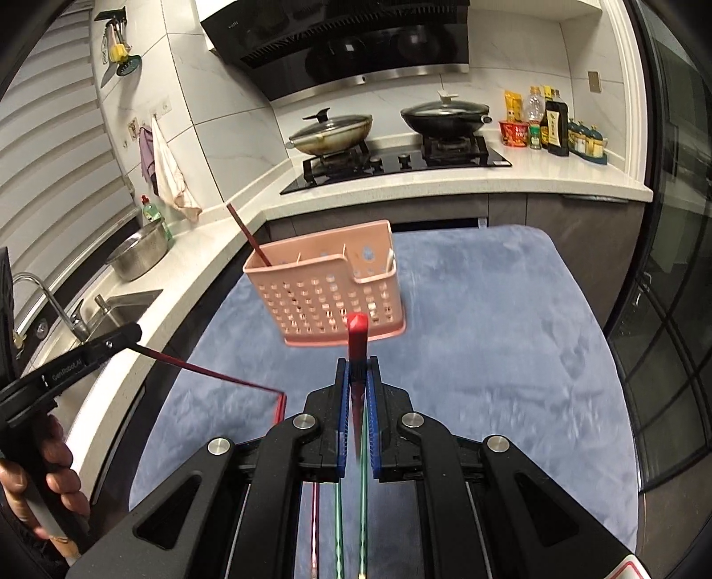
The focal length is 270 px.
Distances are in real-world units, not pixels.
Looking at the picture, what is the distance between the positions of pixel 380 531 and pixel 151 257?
93.9 cm

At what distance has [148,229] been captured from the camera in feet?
2.60

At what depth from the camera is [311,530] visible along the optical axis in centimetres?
20.8

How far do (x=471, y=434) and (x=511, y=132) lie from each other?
3.600 ft

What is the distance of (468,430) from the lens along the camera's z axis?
10.20 inches

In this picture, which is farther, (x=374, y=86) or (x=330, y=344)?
(x=374, y=86)

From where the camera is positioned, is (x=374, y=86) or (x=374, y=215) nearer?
(x=374, y=215)

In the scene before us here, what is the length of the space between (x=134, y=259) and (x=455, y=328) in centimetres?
91.5

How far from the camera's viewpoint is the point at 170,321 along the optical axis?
1.560 ft

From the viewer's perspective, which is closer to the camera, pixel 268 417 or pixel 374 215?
pixel 268 417

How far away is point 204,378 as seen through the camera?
404 mm

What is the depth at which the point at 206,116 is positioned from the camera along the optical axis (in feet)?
2.22

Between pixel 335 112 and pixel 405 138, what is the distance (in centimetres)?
34.6

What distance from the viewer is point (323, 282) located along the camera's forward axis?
1.060 feet

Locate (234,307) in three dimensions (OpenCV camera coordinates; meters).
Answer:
(-0.256, 0.016, 0.534)

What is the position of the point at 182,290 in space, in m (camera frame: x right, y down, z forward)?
(-0.393, -0.020, 0.527)

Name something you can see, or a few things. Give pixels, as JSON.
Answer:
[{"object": "glass door", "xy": [676, 311]}]

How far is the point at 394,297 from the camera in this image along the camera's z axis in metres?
0.35
